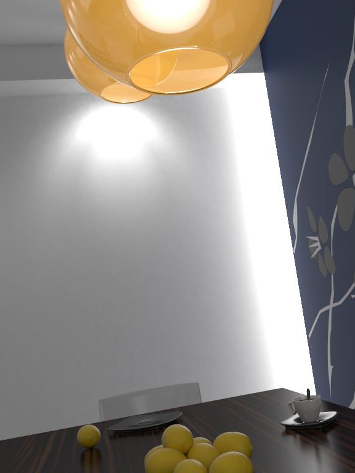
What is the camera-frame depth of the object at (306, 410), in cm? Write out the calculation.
Edges: (288, 405), (321, 405)
True size across the view ≈ 9.5 cm
Apparent size = 321 - 288 = 33 px
Focal length ≈ 550 px
Depth = focal length × true size / apparent size = 550 × 9.5 / 33 = 158.3 cm
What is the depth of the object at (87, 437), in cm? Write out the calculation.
Edges: (77, 436), (100, 436)
True size across the view ≈ 7.3 cm
Apparent size = 100 - 77 = 23 px
Depth = focal length × true size / apparent size = 550 × 7.3 / 23 = 174.6 cm
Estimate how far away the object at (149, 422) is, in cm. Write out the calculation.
Edges: (109, 427), (177, 417)
True size across the view ≈ 24.4 cm
Apparent size = √((177 - 109)² + (427 - 417)²) = 69 px
Depth = focal length × true size / apparent size = 550 × 24.4 / 69 = 194.5 cm
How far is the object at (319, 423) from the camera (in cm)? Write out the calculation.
Edges: (280, 422), (335, 418)
True size across the view ≈ 15.9 cm
Apparent size = √((335 - 280)² + (422 - 418)²) = 55 px
Depth = focal length × true size / apparent size = 550 × 15.9 / 55 = 159.0 cm
